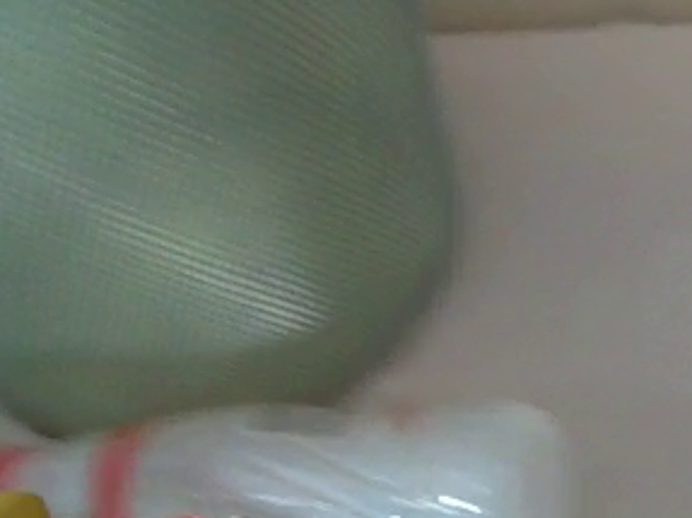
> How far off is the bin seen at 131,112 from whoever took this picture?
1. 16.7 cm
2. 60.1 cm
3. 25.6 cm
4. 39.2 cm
3. 25.6 cm
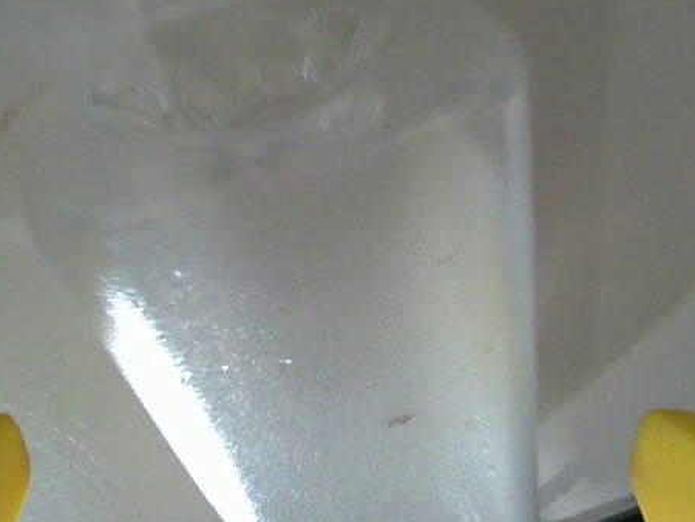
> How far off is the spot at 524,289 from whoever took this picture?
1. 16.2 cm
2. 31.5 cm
1. 16.2 cm
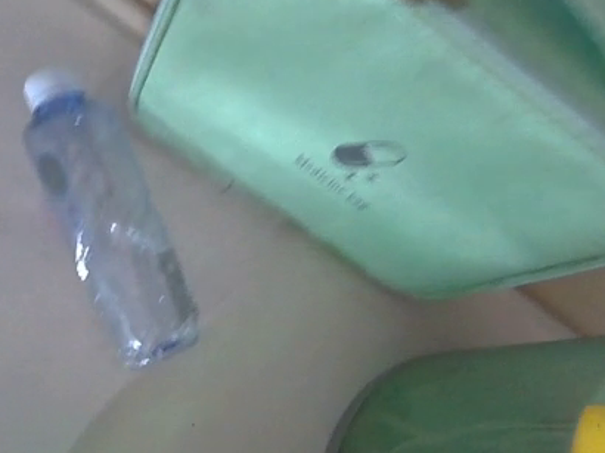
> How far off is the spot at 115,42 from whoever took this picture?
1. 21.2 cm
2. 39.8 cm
2. 39.8 cm
